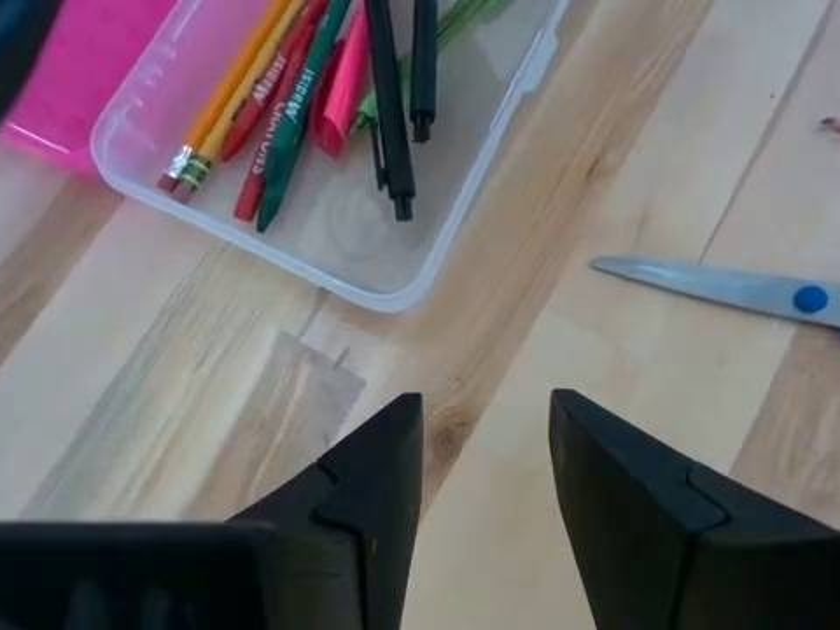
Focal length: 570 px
- closer_to_gripper the yellow pencil located at (249,53) or the black pen located at (392,167): black pen
